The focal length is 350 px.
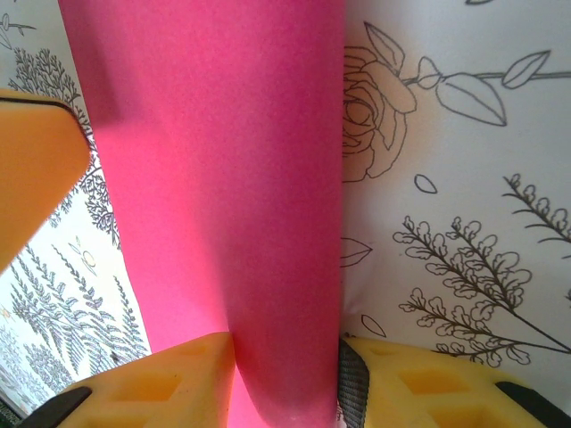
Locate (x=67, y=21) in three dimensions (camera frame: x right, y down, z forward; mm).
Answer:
(-61, -53, 95)

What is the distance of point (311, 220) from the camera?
7.1 centimetres

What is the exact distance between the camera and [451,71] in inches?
2.19

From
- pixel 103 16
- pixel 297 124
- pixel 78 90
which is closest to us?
pixel 297 124

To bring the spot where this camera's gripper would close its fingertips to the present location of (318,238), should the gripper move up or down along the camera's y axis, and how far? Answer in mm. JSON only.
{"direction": "up", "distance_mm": 30}

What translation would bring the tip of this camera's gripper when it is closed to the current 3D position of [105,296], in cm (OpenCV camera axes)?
(-7.9, 0.0, 5.5)

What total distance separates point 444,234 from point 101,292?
0.463ft

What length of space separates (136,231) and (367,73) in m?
0.087

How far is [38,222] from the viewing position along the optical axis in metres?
0.075

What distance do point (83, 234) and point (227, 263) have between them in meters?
0.086

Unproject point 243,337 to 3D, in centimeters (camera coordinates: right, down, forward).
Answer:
(-1.2, 3.2, 9.0)

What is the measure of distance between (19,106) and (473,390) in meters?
0.106

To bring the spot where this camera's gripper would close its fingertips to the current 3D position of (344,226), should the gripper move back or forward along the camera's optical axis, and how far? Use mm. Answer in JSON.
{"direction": "back", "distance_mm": 17}

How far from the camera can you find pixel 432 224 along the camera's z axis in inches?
2.61

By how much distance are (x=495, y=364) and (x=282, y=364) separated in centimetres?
4.7

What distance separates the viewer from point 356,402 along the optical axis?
0.269 feet

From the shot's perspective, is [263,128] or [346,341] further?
[346,341]

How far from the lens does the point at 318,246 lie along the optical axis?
0.073 m

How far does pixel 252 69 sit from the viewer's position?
0.202 ft

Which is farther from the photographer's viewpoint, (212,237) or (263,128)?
(212,237)

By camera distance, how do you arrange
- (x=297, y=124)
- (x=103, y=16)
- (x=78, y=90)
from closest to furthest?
(x=297, y=124) < (x=103, y=16) < (x=78, y=90)

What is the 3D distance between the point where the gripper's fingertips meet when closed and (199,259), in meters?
0.034

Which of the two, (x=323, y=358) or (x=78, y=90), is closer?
(x=323, y=358)

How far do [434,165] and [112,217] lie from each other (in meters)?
0.107

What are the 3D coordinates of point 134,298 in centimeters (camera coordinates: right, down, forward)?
(-6.0, 3.3, 13.6)

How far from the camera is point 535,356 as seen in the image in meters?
0.065

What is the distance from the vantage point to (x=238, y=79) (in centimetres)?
6.4
